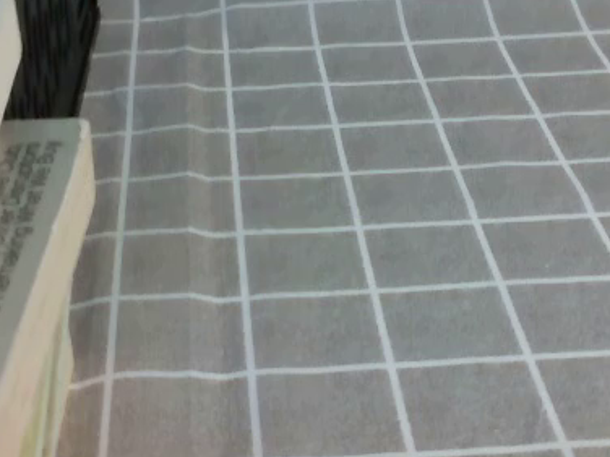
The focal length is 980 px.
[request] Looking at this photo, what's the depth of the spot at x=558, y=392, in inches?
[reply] 13.2
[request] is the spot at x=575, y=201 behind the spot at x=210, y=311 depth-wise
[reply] Yes.
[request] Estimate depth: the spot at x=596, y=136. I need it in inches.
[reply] 18.0
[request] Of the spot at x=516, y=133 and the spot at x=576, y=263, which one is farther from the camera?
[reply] spot at x=516, y=133
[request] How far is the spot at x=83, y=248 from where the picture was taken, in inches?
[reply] 15.1
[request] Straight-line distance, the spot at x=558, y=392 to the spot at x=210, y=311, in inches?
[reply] 5.0
